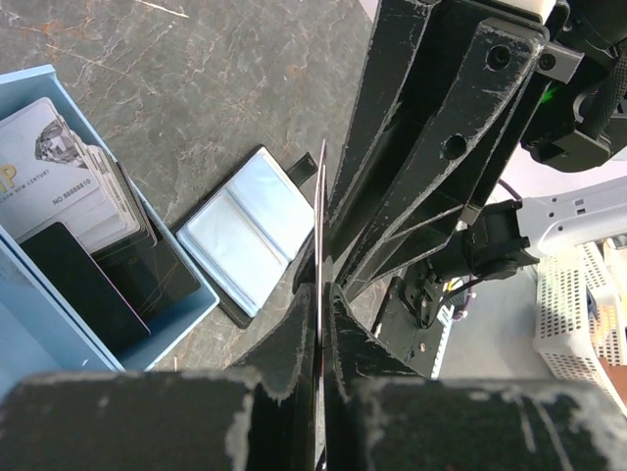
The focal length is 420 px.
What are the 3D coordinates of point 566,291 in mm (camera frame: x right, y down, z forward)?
(497, 111, 812)

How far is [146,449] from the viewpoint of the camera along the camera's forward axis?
30 millimetres

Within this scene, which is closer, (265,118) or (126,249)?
(126,249)

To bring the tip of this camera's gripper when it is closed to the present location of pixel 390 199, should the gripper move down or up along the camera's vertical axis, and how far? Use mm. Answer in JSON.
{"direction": "up", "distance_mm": 33}

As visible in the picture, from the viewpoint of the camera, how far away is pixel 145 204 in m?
0.258

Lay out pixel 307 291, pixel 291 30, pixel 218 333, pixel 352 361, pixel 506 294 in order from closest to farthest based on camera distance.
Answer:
pixel 352 361
pixel 307 291
pixel 218 333
pixel 291 30
pixel 506 294

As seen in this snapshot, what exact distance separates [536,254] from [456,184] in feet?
1.180

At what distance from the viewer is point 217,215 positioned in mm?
364

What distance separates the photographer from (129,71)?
1.163ft

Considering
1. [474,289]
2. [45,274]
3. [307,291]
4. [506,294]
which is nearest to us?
[307,291]

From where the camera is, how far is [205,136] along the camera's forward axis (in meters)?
0.391

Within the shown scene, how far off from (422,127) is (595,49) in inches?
4.39

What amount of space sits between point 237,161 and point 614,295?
0.990 meters

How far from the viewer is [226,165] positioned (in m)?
0.401

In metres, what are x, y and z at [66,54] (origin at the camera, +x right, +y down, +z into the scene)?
(-0.186, -0.136, 0.321)

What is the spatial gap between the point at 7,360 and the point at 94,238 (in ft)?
0.289

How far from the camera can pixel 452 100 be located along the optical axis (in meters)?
0.150

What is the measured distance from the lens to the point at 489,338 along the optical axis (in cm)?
68.3

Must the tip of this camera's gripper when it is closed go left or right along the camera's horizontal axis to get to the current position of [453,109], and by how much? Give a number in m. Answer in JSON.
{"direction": "right", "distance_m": 0.048}

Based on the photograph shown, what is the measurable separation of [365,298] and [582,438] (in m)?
0.467

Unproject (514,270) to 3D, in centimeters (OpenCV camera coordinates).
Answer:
(24.1, 4.2, 49.9)

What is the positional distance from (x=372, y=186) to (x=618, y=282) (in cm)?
141.4

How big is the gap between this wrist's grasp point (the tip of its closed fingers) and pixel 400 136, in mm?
73

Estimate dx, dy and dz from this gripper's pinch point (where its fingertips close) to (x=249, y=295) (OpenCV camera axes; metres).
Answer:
(-0.057, 0.033, 0.219)

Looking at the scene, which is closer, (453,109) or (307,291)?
(307,291)

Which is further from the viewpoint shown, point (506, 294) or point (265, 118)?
point (506, 294)

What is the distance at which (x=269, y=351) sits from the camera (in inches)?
3.38
